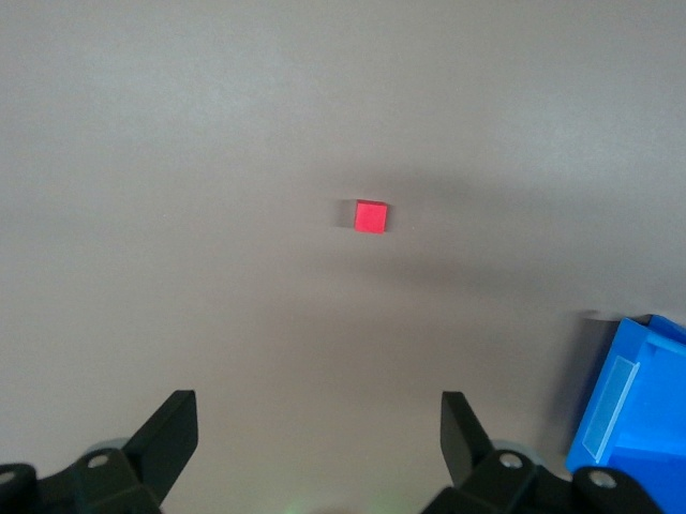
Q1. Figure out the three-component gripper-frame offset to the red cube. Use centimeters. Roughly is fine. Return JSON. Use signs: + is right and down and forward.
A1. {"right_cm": 4, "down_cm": -9, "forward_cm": 35}

